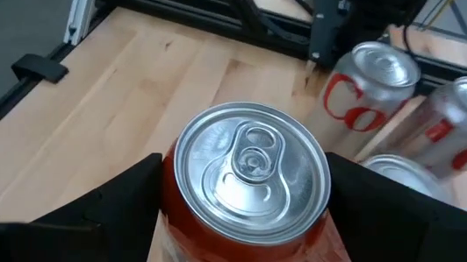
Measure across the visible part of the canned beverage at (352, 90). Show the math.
Actual size ≈ 6.1 cm
Opposite edges: (332, 71), (386, 121)
Size in the image = sqrt((386 - 332)^2 + (121 - 71)^2) = 74 px
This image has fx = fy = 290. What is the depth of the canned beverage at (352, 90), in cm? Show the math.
Distance from the camera = focal length * actual size / size in the image = 290 * 6.1 / 74 = 23.9 cm
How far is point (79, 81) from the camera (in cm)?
33.7
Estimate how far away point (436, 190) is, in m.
0.161
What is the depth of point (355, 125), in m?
0.248
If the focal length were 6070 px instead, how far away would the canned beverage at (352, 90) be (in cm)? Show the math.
Distance from the camera = focal length * actual size / size in the image = 6070 * 6.1 / 74 = 500.4 cm
